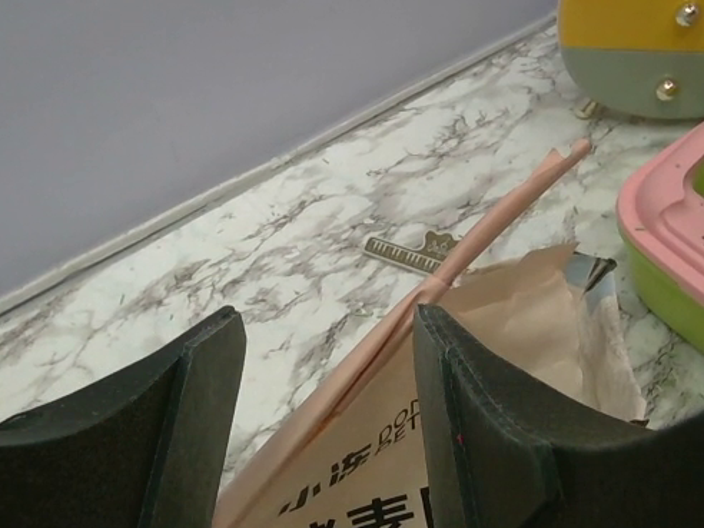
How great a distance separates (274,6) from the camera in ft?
1.945

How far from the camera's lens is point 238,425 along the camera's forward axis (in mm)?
442

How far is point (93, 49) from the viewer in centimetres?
51.4

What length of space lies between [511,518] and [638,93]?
24.93 inches

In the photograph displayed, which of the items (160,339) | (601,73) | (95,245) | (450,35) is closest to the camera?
(160,339)

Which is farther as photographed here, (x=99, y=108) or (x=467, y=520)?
(x=99, y=108)

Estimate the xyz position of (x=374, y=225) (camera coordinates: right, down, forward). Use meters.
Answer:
(0.023, -0.040, 0.576)

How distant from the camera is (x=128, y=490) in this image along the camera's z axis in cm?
7.2

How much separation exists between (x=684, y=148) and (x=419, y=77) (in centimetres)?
41.7

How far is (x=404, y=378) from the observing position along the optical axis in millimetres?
182

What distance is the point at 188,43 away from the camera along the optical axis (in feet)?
1.847

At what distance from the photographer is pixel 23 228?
0.569m

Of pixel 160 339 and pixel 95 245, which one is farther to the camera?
pixel 95 245

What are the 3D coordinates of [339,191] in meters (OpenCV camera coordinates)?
(-0.014, -0.081, 0.623)

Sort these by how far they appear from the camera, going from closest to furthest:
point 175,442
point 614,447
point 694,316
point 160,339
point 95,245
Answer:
point 614,447 → point 175,442 → point 694,316 → point 160,339 → point 95,245

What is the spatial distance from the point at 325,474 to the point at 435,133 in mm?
550

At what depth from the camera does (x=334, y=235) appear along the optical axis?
0.575 metres

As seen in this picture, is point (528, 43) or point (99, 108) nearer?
point (99, 108)

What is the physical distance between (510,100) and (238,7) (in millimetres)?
346

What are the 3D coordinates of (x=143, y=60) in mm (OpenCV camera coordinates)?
(-206, -201, 547)

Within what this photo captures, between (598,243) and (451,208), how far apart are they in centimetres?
14.5

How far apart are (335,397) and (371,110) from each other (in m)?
0.608

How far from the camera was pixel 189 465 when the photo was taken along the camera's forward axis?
0.097 m
